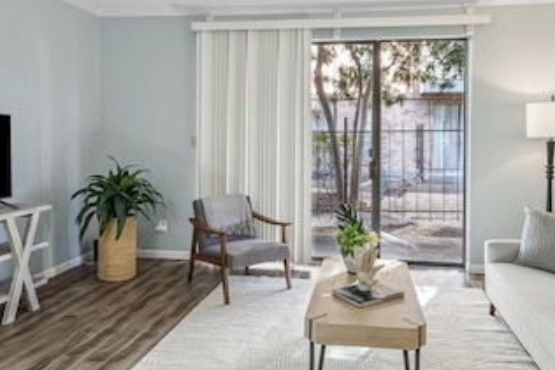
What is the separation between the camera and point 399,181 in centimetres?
465

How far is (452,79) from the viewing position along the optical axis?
4.40 metres

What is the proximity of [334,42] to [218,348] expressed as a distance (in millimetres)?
3081

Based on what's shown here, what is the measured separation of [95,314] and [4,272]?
3.36 feet

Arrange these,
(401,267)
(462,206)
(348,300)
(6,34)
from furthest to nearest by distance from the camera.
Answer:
(462,206) → (6,34) → (401,267) → (348,300)

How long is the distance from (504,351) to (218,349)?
1786mm

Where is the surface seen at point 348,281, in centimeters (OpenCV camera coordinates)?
(45, 57, 280)

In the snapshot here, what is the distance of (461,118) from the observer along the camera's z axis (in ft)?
14.4

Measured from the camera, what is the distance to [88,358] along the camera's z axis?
117 inches

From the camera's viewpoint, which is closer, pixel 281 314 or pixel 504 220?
pixel 281 314

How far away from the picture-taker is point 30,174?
4.16 metres

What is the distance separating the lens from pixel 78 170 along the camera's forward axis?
4757 millimetres

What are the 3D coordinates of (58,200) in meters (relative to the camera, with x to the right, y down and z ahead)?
(-2.03, 0.11, 4.54)

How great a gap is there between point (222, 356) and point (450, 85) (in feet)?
10.7

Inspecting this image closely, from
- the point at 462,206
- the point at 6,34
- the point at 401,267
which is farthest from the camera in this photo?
the point at 462,206

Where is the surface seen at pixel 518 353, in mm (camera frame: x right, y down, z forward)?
(1511, 1030, 2828)

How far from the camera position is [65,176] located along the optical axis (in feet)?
15.1

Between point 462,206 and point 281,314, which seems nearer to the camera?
point 281,314

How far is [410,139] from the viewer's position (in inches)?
179

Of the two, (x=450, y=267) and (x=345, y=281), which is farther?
(x=450, y=267)

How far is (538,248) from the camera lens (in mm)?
3068

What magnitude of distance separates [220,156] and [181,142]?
0.45m

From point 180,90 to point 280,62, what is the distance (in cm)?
111
